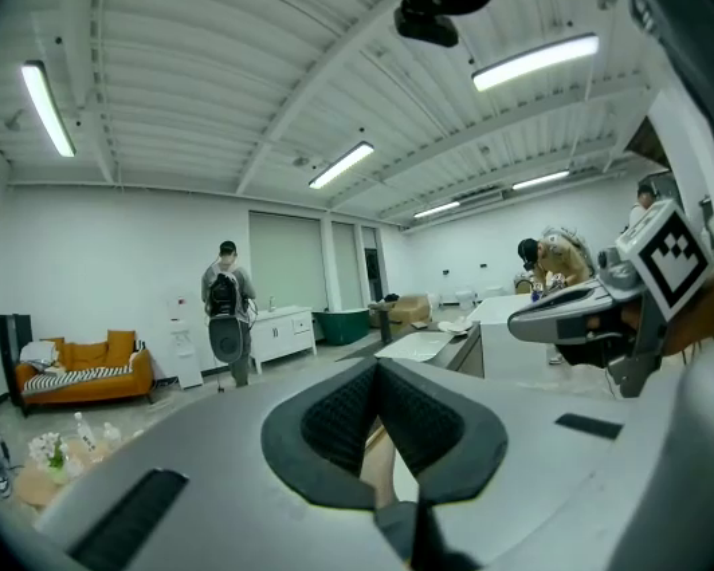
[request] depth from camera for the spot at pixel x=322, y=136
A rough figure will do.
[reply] 2.0 m
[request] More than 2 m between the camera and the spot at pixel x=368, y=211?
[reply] yes
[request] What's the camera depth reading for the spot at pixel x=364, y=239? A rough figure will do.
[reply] 4.9 m
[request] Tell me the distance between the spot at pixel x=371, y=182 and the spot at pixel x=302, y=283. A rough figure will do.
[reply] 2.2 m
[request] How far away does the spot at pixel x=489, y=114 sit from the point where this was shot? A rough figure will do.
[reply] 1.6 m
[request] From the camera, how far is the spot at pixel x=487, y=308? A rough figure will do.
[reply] 2.1 m
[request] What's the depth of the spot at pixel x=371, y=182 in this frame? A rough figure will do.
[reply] 3.2 m
